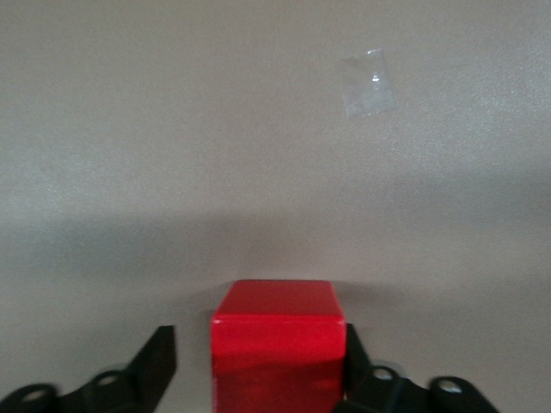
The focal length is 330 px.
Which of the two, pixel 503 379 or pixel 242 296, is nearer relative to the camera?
pixel 242 296

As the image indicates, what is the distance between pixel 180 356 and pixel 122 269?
0.173ft

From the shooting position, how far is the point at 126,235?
16.5 centimetres

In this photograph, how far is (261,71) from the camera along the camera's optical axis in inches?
6.26

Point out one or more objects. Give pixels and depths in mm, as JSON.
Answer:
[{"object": "red block", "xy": [277, 345], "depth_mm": 123}]

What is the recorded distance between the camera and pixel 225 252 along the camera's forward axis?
0.16m

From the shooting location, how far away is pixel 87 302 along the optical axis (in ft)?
0.55

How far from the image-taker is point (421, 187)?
0.16 meters

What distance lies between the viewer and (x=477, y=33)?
0.15 m

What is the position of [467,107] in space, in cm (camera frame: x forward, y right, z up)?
(15.7, 9.0, 4.9)

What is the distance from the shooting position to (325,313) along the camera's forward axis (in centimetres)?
12.7

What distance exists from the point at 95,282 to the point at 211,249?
62 mm

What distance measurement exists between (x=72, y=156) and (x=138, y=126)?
36mm

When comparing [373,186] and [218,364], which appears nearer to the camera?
[218,364]

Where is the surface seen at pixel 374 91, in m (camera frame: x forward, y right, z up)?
(0.158, 0.046, 0.056)

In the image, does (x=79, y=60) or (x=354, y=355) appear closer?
(x=354, y=355)

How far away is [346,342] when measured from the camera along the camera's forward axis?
0.13 metres

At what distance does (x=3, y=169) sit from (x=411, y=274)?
209mm
